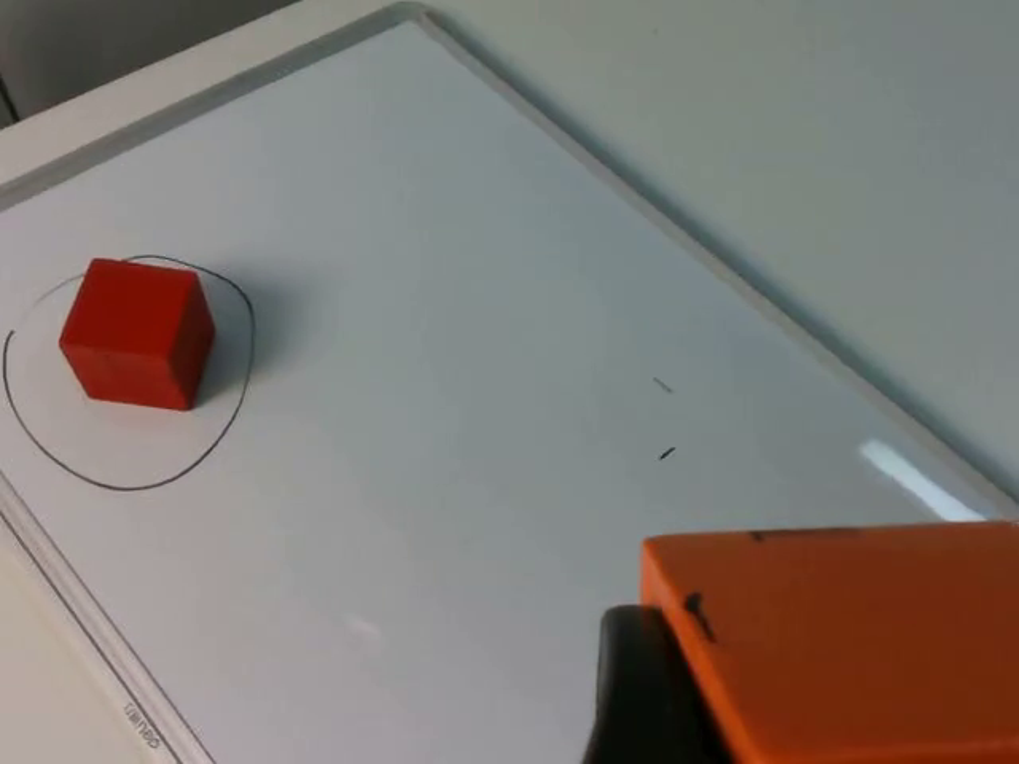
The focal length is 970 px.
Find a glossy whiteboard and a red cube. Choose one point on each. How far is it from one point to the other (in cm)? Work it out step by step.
Glossy whiteboard: at (511, 382), depth ≈ 51.2 cm
Red cube: at (136, 338), depth ≈ 44.4 cm
Gap in the image plane ≈ 17.0 cm
Depth gap = 51.2 - 44.4 = 6.8 cm
Straight-line distance = sqrt(gap in the image plane^2 + depth gap^2) = sqrt(17.0^2 + 6.8^2) = 18.3 cm
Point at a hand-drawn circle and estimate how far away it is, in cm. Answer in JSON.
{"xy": [139, 417], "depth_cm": 48.0}
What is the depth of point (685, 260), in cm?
57.0
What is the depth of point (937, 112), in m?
0.67
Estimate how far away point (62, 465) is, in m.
0.46
